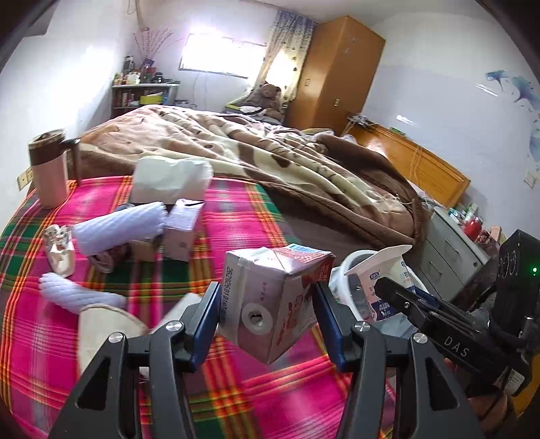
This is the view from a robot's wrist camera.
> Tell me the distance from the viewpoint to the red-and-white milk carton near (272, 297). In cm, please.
8.6 cm.
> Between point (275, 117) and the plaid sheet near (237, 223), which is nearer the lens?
The plaid sheet near (237, 223).
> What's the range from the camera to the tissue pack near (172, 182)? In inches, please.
12.2 in.
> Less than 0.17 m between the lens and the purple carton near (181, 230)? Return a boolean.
False
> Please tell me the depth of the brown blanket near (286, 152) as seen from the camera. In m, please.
0.821 m.
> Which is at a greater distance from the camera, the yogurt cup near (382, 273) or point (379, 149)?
Point (379, 149).
